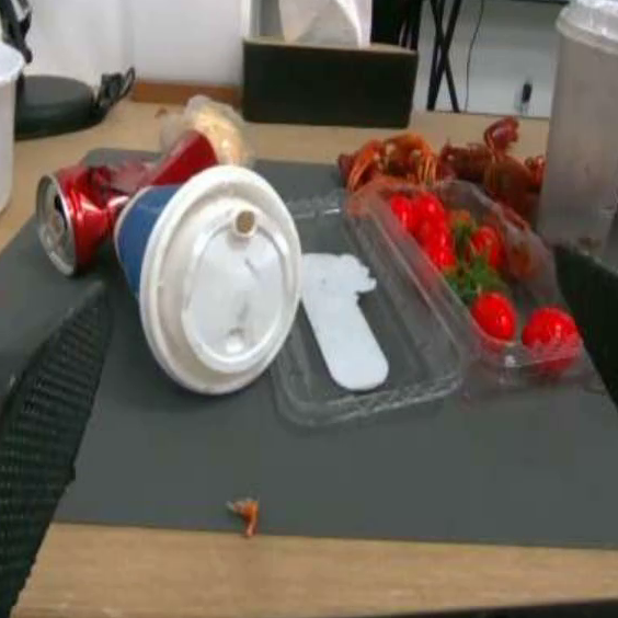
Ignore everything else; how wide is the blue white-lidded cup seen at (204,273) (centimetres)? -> 8.9 centimetres
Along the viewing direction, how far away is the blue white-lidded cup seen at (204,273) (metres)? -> 0.260 metres
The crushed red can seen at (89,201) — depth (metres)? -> 0.357 metres
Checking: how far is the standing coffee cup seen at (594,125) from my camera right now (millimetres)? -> 421 millimetres
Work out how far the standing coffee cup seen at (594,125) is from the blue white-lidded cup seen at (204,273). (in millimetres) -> 337 millimetres
